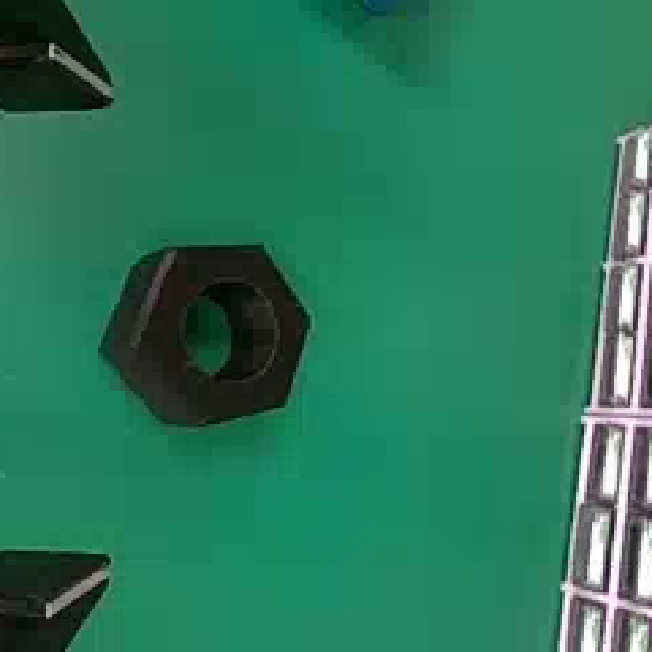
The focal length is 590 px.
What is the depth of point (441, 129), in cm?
47.6
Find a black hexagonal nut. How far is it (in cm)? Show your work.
Location: (194, 397)
Edge pixels: (104, 340), (305, 332)
Size in pixels = √((305 − 104)² + (340 − 332)²) = 201 px
Physical size ≈ 9.8 cm
Distance = focal length × physical size / size in pixels = 590 × 9.8 / 201 = 28.8 cm
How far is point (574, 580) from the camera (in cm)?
53.9
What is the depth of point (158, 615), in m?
0.30
